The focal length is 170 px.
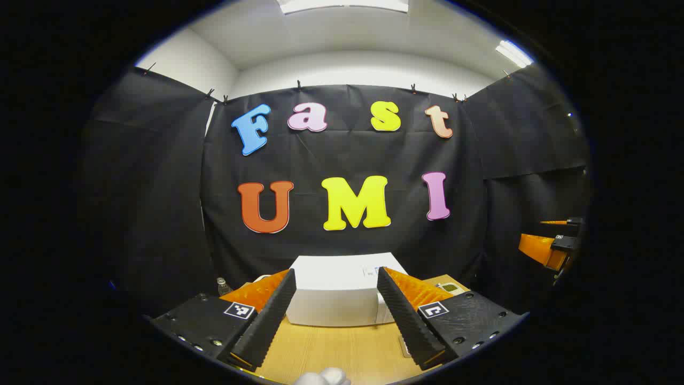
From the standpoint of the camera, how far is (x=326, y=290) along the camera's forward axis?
1.287 ft

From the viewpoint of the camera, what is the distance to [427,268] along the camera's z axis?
2.649 ft

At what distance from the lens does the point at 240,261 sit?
0.747m

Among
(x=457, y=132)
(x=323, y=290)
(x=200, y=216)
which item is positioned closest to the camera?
(x=323, y=290)

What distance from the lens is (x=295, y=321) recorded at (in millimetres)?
395

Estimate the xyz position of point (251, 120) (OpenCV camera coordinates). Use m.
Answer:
(-0.528, -0.501, 0.812)

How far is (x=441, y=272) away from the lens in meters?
0.797

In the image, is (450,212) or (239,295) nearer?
(239,295)

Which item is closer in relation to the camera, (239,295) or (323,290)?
(239,295)

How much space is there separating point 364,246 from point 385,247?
0.110 m

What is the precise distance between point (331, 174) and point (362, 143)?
0.818 feet

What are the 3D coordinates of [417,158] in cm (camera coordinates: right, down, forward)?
(41.2, -22.7, 84.7)

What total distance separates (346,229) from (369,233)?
121 millimetres

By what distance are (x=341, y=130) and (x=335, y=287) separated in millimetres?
810

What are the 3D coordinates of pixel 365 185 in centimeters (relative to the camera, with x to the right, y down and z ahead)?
(12.1, -5.3, 83.6)

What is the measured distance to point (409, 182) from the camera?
847mm

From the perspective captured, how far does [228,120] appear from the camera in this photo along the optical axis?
2.629ft

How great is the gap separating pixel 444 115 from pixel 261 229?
4.395 feet

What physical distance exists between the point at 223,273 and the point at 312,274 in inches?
27.17

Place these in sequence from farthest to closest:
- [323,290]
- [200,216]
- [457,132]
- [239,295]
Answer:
[457,132] > [200,216] > [323,290] > [239,295]

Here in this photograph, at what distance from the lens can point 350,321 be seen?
0.399m

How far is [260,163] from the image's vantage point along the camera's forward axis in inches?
31.86

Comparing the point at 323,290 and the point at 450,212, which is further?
the point at 450,212
